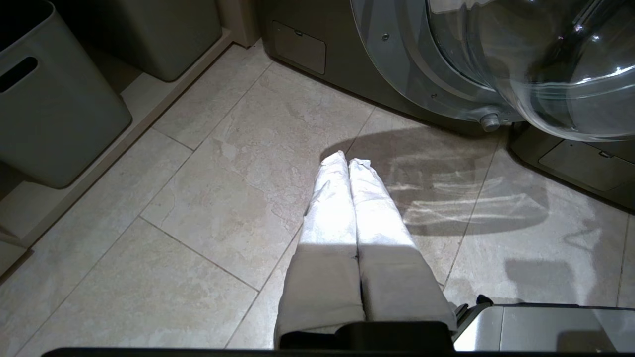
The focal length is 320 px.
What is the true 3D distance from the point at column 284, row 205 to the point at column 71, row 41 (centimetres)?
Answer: about 51.5cm
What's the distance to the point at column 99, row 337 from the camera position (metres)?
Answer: about 0.632m
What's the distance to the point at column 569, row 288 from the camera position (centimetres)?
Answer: about 68.8cm
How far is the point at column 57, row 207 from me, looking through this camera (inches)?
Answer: about 28.2in
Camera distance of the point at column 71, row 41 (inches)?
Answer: about 22.6in
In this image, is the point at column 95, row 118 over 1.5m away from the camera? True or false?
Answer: false
